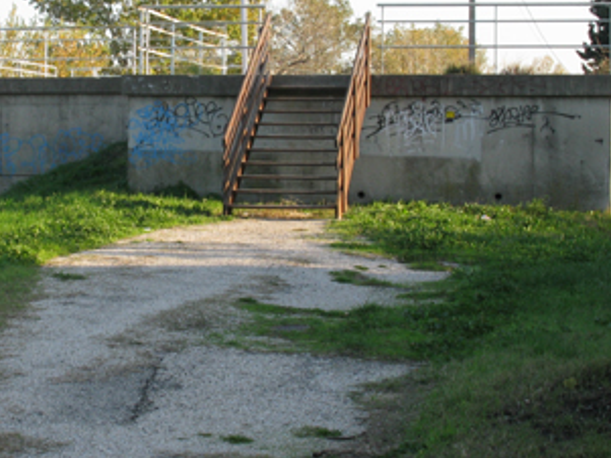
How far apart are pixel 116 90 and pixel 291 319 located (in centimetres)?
1183

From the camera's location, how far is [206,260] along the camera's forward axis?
12.5 meters

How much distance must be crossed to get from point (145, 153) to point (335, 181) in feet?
11.3

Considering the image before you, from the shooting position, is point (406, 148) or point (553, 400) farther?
point (406, 148)

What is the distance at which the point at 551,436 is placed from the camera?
578 centimetres

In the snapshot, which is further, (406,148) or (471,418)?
(406,148)

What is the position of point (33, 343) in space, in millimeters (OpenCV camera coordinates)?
(-2060, 869, 8373)

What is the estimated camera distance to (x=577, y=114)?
58.7 feet

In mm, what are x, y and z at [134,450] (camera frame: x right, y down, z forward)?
(-908, 1178, 5941)

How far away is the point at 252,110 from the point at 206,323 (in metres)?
8.94

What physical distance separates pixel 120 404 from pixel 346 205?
10.1 metres

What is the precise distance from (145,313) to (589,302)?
379 cm

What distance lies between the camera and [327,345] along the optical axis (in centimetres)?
863

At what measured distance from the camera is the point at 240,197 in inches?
690

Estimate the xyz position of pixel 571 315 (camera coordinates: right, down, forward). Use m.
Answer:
(2.11, 0.68, 9.15)

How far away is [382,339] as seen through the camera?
881 centimetres

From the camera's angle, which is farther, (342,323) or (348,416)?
(342,323)

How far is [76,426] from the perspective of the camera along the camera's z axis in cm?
635

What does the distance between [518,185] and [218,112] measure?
4.97 metres

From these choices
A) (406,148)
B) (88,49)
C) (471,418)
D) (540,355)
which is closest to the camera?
(471,418)

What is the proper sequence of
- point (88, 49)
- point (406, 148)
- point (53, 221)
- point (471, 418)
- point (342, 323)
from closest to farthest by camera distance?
point (471, 418) → point (342, 323) → point (53, 221) → point (406, 148) → point (88, 49)

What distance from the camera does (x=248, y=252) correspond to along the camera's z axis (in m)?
13.2

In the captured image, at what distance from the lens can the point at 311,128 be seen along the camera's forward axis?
60.4ft
